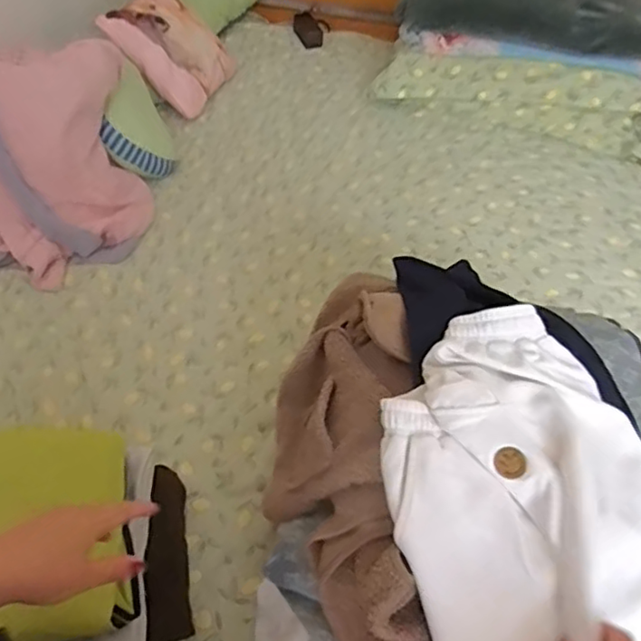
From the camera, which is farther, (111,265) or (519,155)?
(519,155)

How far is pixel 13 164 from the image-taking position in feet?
3.578

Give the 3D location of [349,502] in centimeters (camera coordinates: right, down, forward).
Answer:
(2.8, 18.2, 60.5)

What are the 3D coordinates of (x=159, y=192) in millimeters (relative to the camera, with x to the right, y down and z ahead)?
(-345, -274, 1309)

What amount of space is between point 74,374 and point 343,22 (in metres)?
1.397

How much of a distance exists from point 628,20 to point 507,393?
1203 millimetres

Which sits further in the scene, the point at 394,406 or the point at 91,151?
the point at 91,151

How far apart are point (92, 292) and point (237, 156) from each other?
0.514m

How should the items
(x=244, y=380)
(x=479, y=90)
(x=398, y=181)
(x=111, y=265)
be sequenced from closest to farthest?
(x=244, y=380) → (x=111, y=265) → (x=398, y=181) → (x=479, y=90)

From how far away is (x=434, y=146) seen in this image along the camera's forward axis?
1515mm

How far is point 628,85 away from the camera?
1.484 m

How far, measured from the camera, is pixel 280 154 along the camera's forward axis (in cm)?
143.9

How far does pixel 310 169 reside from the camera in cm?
140.5

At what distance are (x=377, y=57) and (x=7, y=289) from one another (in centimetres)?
118.9

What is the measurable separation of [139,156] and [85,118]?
0.152m

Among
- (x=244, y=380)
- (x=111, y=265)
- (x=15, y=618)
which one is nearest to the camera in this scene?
(x=15, y=618)

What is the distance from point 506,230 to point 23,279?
967 mm

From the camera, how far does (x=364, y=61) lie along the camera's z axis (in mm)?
1743

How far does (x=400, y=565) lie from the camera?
526 millimetres

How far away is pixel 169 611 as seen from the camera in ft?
2.332

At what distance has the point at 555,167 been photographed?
4.892 ft

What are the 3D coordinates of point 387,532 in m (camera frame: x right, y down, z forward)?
(0.062, 0.196, 0.560)

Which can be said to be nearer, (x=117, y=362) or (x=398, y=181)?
(x=117, y=362)
